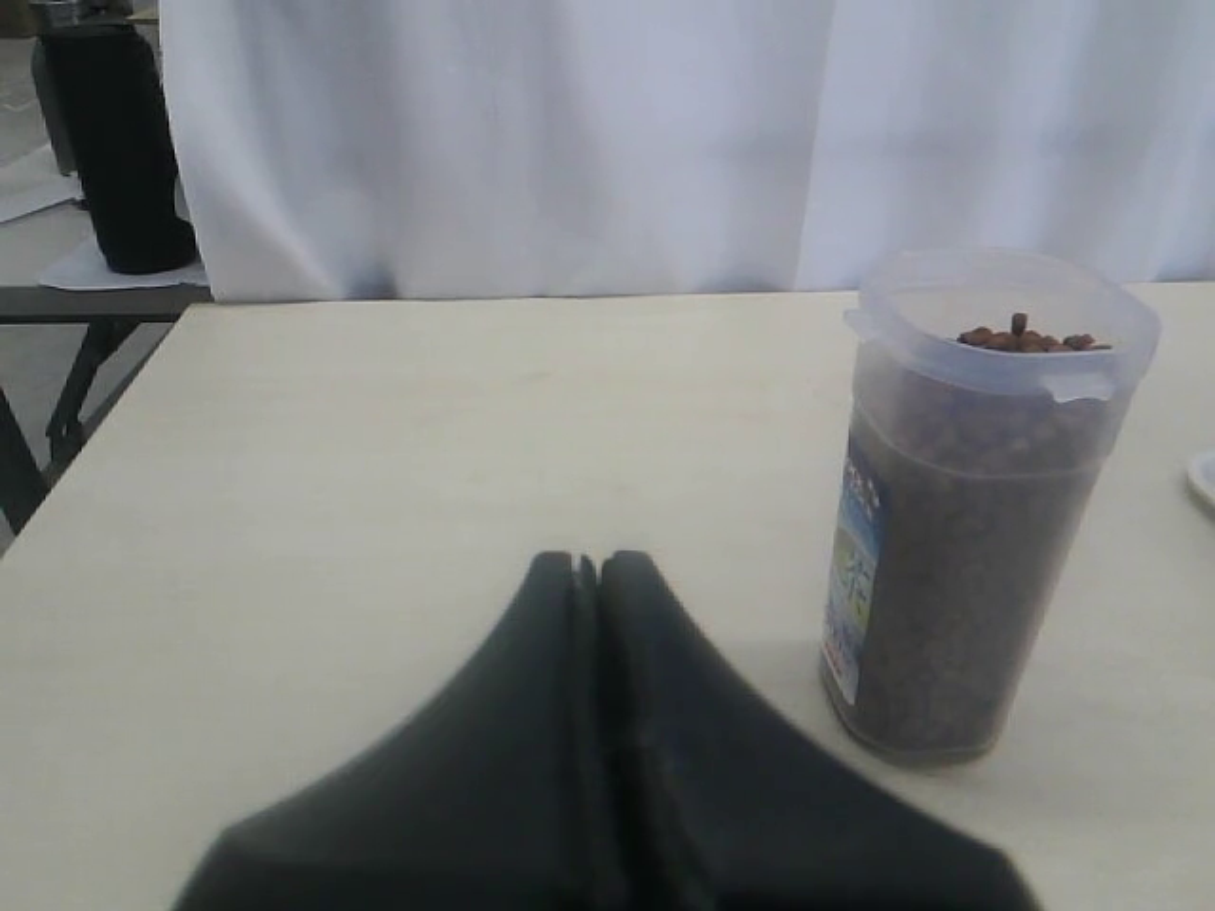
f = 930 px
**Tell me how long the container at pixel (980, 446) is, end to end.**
In real life, the container at pixel (980, 446) is about 17.5 centimeters long.

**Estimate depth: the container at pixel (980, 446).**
From the viewpoint of this photo, the container at pixel (980, 446) is 25.1 centimeters away.

